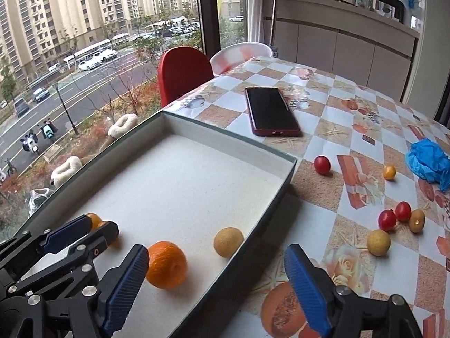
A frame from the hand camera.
Operator: If the large orange @ 166,269 slid steadily rightward across the picture while the dark phone @ 271,115 stayed put, would their side-to-side gap shrink at first?
Robot: yes
Operator: If you cropped rows off the bottom of the photo one at a time, which of the tan round fruit @ 229,242 or the dark phone @ 271,115 would disappear first?
Robot: the tan round fruit
Operator: Suppose you skip the tan round fruit @ 229,242 except when it is nearer the camera than the dark phone @ 271,115. Do you skip the tan round fruit @ 229,242?
Robot: no
Operator: In a swap of the dark phone @ 271,115 and the large orange @ 166,269, is the dark phone @ 271,115's trip across the image toward the left or right?
Robot: left
Operator: If someone viewed this photo upside down, would the dark phone @ 271,115 look lower than the large orange @ 166,269 to them?
Robot: yes
